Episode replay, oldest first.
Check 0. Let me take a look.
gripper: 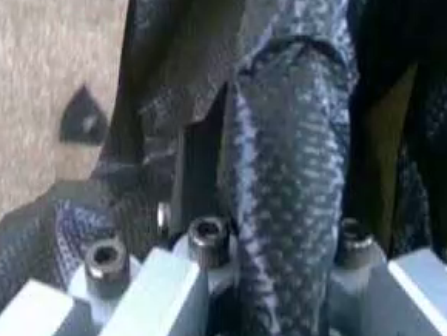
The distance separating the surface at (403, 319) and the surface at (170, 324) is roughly 3.6cm.
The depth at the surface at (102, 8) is 51.6cm.
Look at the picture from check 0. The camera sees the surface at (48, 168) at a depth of 44.1cm.
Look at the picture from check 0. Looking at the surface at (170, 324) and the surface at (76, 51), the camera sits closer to the surface at (170, 324).
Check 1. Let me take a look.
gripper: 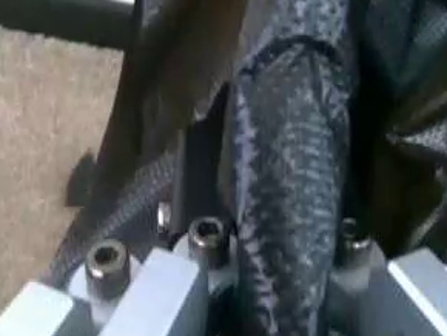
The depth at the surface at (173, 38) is 12.5cm.
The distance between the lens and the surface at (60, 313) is 7.7cm.
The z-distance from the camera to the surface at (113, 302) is 8.9cm.
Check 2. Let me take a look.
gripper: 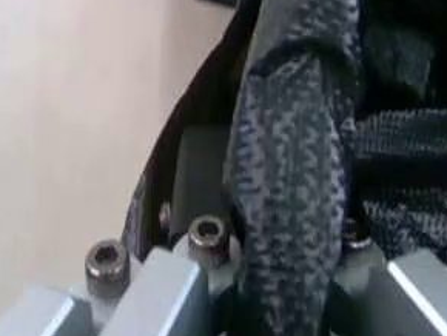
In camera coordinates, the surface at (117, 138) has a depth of 41.0cm.
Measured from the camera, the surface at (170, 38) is 38.2cm away.
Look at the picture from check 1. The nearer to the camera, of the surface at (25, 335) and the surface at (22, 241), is the surface at (25, 335).
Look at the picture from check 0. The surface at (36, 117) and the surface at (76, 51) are 6.9cm apart.
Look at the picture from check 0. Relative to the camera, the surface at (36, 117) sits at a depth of 45.0cm.
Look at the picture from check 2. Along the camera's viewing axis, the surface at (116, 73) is 38.5cm out.
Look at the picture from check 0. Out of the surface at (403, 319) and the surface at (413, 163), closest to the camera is the surface at (403, 319).
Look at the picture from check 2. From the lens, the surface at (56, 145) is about 40.0cm away.
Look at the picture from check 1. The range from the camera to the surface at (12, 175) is 45.4cm.
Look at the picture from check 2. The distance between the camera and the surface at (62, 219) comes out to 43.2cm.
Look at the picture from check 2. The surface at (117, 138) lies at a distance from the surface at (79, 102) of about 4.0cm.
